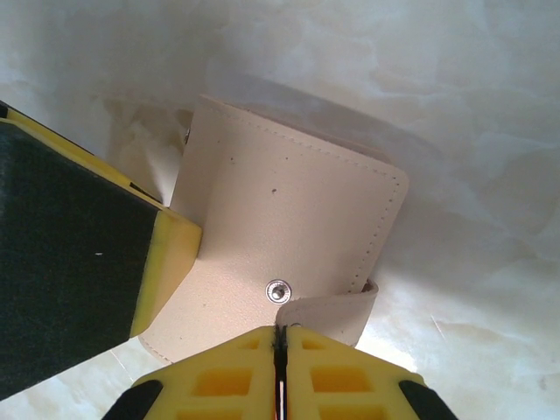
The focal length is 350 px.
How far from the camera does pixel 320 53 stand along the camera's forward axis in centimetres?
11.8

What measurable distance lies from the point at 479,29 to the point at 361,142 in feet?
0.157

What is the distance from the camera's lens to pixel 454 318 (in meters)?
0.120

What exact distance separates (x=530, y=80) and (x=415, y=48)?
0.035 meters

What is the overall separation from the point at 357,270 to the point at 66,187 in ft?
0.268

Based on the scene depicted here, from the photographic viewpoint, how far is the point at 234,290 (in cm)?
12.1

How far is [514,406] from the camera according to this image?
0.120 m

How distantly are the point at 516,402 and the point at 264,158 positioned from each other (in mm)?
122

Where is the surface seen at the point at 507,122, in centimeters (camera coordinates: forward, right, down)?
(10.6, 7.0, -2.8)

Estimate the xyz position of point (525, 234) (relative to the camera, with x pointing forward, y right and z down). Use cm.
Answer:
(10.9, 7.9, 0.7)

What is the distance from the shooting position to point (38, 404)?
19.5 cm

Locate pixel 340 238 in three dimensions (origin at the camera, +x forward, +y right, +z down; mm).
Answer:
(108, 19, 8)

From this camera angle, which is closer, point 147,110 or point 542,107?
point 542,107

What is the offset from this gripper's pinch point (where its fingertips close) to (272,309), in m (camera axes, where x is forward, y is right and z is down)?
(0.024, -0.003, -0.003)

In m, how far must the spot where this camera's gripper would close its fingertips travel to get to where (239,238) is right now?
0.039

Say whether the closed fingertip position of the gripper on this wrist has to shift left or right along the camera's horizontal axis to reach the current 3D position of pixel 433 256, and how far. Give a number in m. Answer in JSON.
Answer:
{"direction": "right", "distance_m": 0.053}

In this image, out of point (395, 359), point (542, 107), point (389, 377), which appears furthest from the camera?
point (395, 359)

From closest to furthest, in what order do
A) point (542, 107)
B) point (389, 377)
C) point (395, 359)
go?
point (389, 377) < point (542, 107) < point (395, 359)

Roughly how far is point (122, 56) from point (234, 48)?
50 millimetres

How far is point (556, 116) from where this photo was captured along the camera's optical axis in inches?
4.01

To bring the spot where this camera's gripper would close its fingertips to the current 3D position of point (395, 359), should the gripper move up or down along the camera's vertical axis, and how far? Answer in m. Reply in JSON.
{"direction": "down", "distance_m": 0.020}

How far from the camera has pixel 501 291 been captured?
0.114 m

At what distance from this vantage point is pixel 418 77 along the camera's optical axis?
11.1 cm

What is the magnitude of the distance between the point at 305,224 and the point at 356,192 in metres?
0.019

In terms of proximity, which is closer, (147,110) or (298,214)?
(298,214)

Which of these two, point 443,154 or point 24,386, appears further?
point 443,154

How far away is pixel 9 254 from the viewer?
6.5 centimetres
